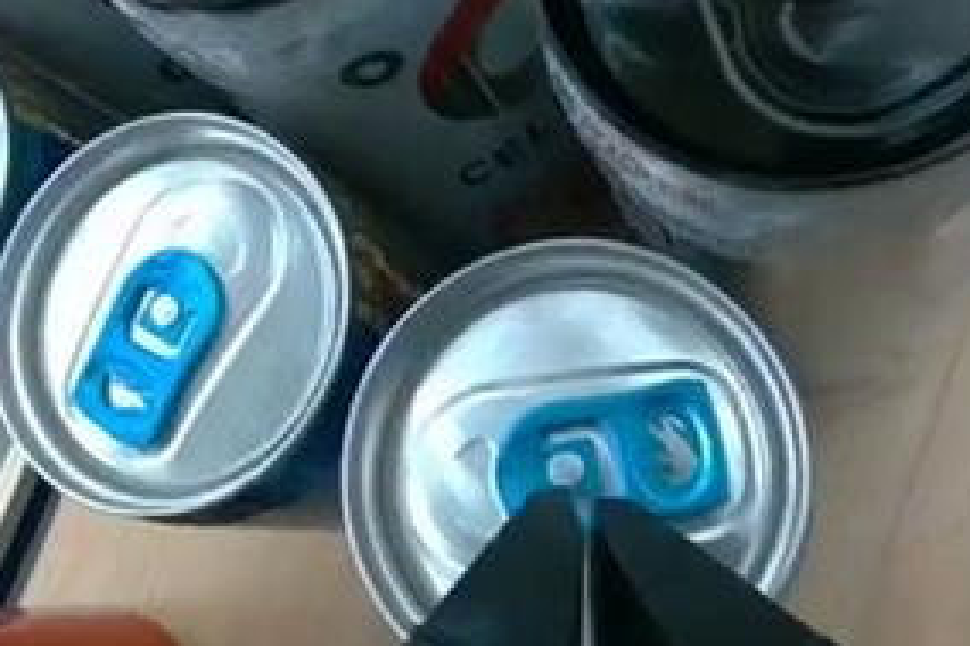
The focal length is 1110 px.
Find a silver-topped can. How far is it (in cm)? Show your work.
Position in the image: (203, 292)
Opposite edges: (100, 506), (272, 142)
Apparent size = sqrt((272 - 100)^2 + (506 - 142)^2) = 403 px
Real size: about 5.0 cm
Distance from the camera = focal length * real size / apparent size = 1110 * 5.0 / 403 = 13.8 cm
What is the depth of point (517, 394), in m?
0.122
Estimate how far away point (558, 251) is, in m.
0.123
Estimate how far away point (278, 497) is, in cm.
13.6
